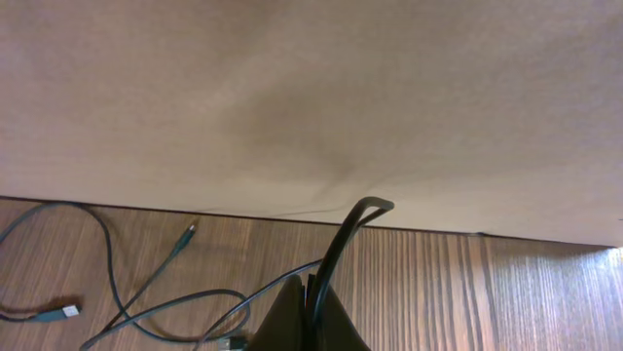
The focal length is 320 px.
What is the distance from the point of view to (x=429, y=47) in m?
0.093

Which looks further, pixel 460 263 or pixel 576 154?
pixel 460 263

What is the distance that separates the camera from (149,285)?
34.8 cm

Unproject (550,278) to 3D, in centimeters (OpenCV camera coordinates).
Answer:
(26.0, 11.1, 33.5)

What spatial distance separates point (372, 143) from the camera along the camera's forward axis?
157mm

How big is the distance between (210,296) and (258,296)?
52mm

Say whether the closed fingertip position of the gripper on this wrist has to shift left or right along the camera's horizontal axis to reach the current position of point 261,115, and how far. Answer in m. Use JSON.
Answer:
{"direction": "left", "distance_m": 0.021}

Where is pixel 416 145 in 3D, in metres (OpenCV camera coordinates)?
(0.053, -0.014, 0.155)

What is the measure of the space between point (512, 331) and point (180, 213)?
0.384 meters

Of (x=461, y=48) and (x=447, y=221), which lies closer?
(x=461, y=48)

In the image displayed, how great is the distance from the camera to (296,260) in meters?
0.351

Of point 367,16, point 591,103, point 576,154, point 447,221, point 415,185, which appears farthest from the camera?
point 447,221

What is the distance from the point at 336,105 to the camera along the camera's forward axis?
0.128 meters

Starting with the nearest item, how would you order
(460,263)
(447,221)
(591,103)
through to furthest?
(591,103) < (447,221) < (460,263)

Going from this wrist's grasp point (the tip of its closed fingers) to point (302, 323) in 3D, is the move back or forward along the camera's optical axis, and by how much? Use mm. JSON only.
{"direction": "back", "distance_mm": 24}

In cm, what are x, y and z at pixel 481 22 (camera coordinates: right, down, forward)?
(4.5, -4.0, 8.2)

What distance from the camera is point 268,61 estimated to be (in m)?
0.107

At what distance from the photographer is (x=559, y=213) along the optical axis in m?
0.243

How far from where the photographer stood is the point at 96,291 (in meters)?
0.348

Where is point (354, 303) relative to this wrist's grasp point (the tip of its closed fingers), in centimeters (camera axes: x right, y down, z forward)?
(5.0, 10.2, 23.9)

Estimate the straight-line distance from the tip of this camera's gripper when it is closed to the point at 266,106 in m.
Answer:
0.076

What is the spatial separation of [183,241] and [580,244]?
0.444 m

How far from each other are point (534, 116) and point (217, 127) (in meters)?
0.136

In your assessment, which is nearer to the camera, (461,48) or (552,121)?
(461,48)

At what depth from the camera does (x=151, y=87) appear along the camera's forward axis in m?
0.127

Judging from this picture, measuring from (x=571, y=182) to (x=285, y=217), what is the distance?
251mm

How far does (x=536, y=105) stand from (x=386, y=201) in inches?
5.71
